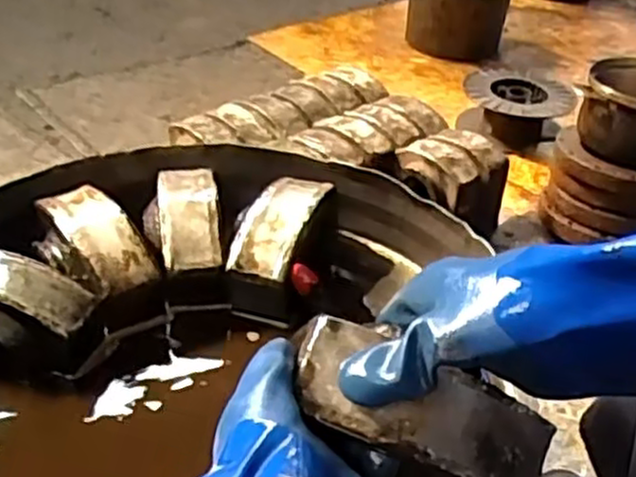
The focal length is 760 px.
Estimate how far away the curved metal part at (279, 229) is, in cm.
77.2
